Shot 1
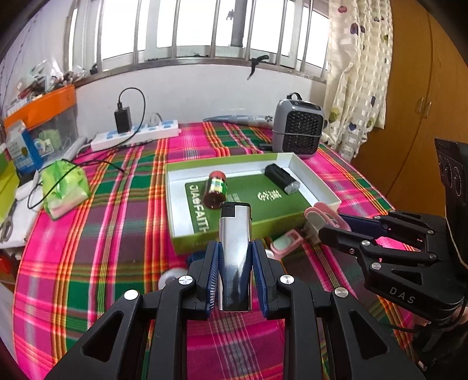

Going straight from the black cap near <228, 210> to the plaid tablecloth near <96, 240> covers 7.9 inches.
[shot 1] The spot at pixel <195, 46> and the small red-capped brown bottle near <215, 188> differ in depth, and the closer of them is the small red-capped brown bottle near <215, 188>.
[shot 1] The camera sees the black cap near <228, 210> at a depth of 5.0 inches.
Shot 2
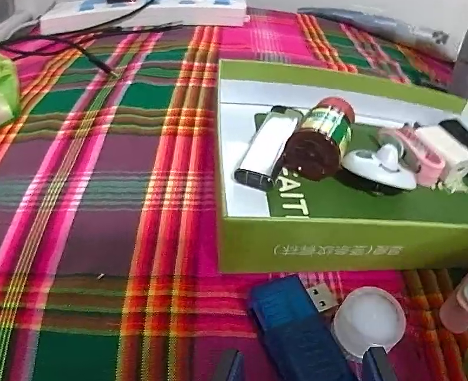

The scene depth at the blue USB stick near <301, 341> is 4.7 inches.
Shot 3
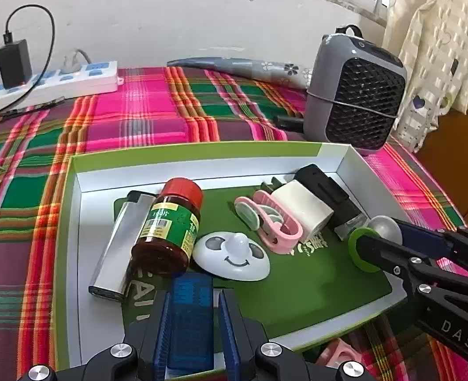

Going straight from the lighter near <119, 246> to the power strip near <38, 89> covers 11.2 inches.
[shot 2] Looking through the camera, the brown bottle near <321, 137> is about 7.3 inches away.
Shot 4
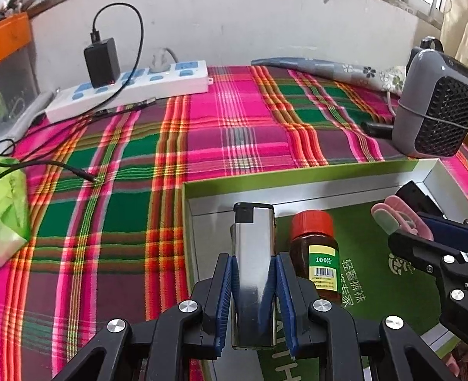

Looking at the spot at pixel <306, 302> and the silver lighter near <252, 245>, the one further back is the silver lighter near <252, 245>.
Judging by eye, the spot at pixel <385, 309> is 4.7 inches from the camera.
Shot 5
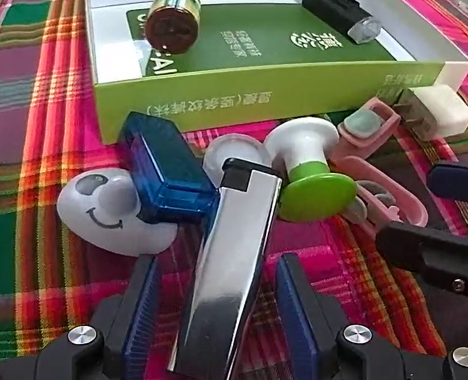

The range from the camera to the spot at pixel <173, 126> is 5.9 inches.
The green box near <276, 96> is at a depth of 6.8 inches.
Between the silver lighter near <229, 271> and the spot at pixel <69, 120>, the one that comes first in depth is the silver lighter near <229, 271>.
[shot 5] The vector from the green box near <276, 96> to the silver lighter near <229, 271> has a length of 3.6 inches.
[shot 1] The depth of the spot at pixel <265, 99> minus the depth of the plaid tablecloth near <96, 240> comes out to 18.8 inches.
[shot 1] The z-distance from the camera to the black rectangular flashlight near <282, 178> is 11.5 inches.
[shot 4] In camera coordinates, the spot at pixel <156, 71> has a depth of 11.9 inches.
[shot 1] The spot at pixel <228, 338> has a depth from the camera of 5.1 inches.
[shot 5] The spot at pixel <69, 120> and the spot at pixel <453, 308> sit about 7.9 inches from each other.
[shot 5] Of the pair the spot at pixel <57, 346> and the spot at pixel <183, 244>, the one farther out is the spot at pixel <183, 244>.
